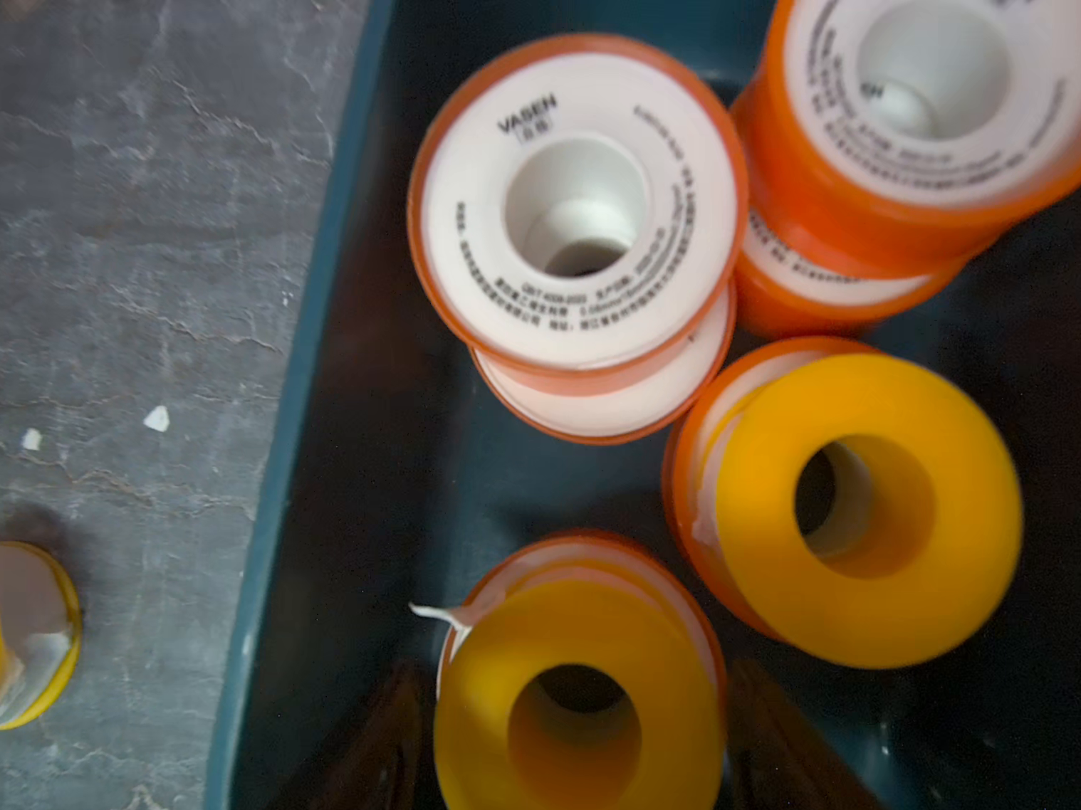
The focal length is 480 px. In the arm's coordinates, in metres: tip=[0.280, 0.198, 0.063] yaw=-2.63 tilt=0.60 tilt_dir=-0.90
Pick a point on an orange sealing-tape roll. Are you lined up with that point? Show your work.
Orange sealing-tape roll: pixel (926, 117)
Where the gripper would land if lowered vertically: (568, 688)
Offset right in the picture ≈ 0.080 m
Offset up in the picture ≈ 0.117 m
Picture right, in the arm's axes = (cos(yaw), sin(yaw)) = (cos(-2.63), sin(-2.63)) = (-0.872, -0.490)
Picture up, in the arm's axes = (-sin(yaw), cos(yaw)) = (0.490, -0.872)
Move = offset right × picture right + offset up × picture up = 0.080 × (-0.872, -0.490) + 0.117 × (0.490, -0.872) = (-0.012, -0.141) m
Target = tip + move = (0.280, 0.198) + (-0.012, -0.141) = (0.268, 0.057) m
Length of the move = √((-0.012)² + (-0.141)²) = 0.142 m
Lined up (within 0.02 m)? 0.142 ≥ 0.02, so no
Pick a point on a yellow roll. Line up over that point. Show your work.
Yellow roll: pixel (879, 594)
Where the gripper would land if lowered vertically: (568, 688)
Offset right in the picture ≈ 0.061 m
Offset up in the picture ≈ 0.019 m
Picture right, in the arm's axes = (cos(yaw), sin(yaw)) = (cos(-2.63), sin(-2.63)) = (-0.872, -0.490)
Picture up, in the arm's axes = (-sin(yaw), cos(yaw)) = (0.490, -0.872)
Move = offset right × picture right + offset up × picture up = 0.061 × (-0.872, -0.490) + 0.019 × (0.490, -0.872) = (-0.044, -0.046) m
Target = tip + move = (0.280, 0.198) + (-0.044, -0.046) = (0.236, 0.152) m
Length of the move = √((-0.044)² + (-0.046)²) = 0.064 m
Lined up before the move (within 0.02 m)? 0.064 ≥ 0.02, so no
